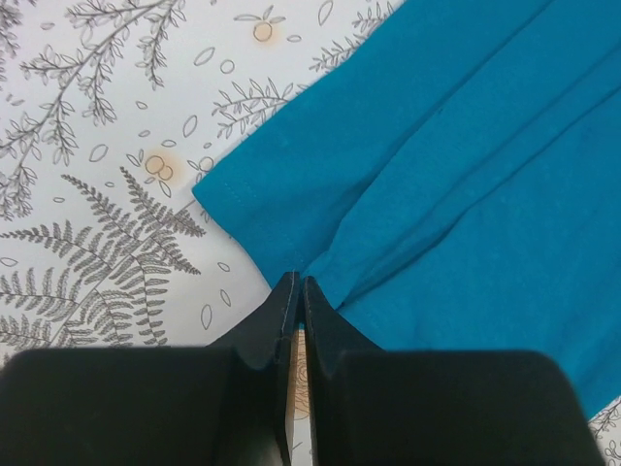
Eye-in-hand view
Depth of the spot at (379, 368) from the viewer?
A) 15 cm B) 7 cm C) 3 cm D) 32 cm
C
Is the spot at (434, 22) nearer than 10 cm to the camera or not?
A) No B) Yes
A
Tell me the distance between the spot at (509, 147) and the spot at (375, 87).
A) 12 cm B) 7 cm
B
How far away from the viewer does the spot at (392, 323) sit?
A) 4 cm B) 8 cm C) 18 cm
C
